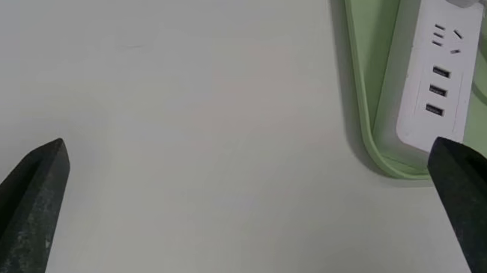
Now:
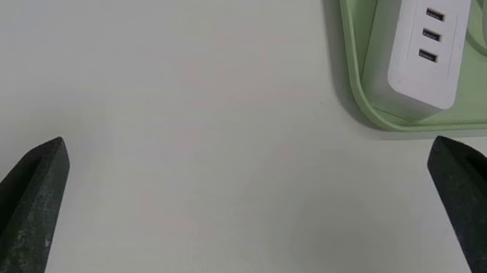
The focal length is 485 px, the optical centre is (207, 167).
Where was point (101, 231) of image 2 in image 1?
[129, 267]
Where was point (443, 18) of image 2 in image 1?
[448, 75]
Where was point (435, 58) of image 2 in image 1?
[441, 112]
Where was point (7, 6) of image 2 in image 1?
[52, 63]
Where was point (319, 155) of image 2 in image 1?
[332, 200]
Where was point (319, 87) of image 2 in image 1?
[333, 137]
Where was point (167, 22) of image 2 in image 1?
[193, 77]
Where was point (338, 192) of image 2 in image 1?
[350, 236]
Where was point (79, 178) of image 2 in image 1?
[111, 218]
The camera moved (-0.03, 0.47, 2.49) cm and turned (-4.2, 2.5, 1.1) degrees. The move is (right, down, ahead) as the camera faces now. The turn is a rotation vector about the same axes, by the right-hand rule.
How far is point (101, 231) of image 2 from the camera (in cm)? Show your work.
Same point in image 1: (129, 267)
Lens distortion: small
With the camera's turn undone = (129, 267) rotated by (4.2, -2.5, -1.1) degrees = (110, 233)
Disparity in x = 110 - 101 = 9 px, too small to triangulate
Estimated depth ~ 26.3 cm
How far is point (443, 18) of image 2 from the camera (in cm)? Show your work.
Same point in image 1: (448, 75)
Lens distortion: small
With the camera's turn undone = (448, 75) rotated by (4.2, -2.5, -1.1) degrees = (424, 35)
Disparity in x = 424 - 443 = -19 px
Pixels from centre = 424 - 207 = 217 px
Depth = (focal length * move right - pixels from centre * move ahead) / disparity = (485 * (-0.03) - 217 * 2.49) / (-19) = (-14.55 - 540.33) / (-19) = -554.88 / (-19) = 29.2 cm
